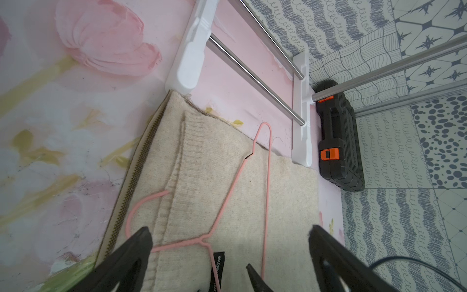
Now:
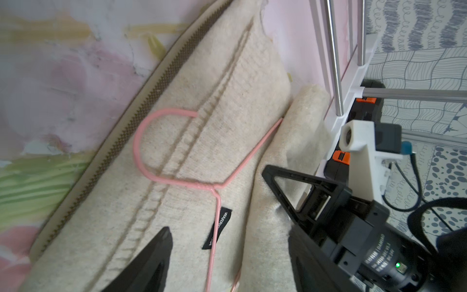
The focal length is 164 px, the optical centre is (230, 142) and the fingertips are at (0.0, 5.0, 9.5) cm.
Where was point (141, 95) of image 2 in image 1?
[120, 197]
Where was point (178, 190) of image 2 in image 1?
[168, 254]
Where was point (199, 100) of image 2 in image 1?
[163, 181]
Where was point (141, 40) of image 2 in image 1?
[111, 163]
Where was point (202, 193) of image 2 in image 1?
[190, 248]
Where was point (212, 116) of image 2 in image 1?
[177, 188]
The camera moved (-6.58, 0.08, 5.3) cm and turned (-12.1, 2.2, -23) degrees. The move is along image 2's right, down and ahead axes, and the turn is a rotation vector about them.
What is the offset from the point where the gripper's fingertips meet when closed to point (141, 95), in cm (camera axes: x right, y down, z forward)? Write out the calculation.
In image 1: (120, 197)
Lens distortion: small
Corrected for the turn = (120, 197) rotated by (12.1, -2.2, 23) degrees = (107, 114)
Parallax in x = 107 - 141 = -34 px
Pixels from centre = 107 - 230 = -123 px
Depth = (focal length * move right - pixels from centre * move ahead) / parallax = (164 * (-6.58) - (-123) * 5.3) / (-34) = (-1079.12 - (-651.9)) / (-34) = -427.22 / (-34) = 12.6 cm
Right of the camera: about -6.9 cm
Down from the camera: about -3.4 cm
Offset = (right, down, depth) - fingertips = (-6.9, -3.4, 12.6) - (0.0, 5.0, 9.5) = (-6.9, -8.4, 3.1) cm
Between the fingers? no
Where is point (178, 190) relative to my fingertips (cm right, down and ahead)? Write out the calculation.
In image 1: (168, 254)
Lens distortion: small
Corrected for the turn = (168, 254) rotated by (12.1, -2.2, 23) degrees = (137, 181)
Parallax in x = 137 - 178 = -41 px
Pixels from centre = 137 - 230 = -93 px
Depth = (focal length * move right - pixels from centre * move ahead) / parallax = (164 * (-6.58) - (-93) * 5.3) / (-41) = (-1079.12 - (-492.9)) / (-41) = -586.22 / (-41) = 14.3 cm
Right of the camera: about -4.6 cm
Down from the camera: about 3.9 cm
Offset = (right, down, depth) - fingertips = (-4.6, 3.9, 14.3) - (0.0, 5.0, 9.5) = (-4.6, -1.1, 4.8) cm
Between the fingers? no
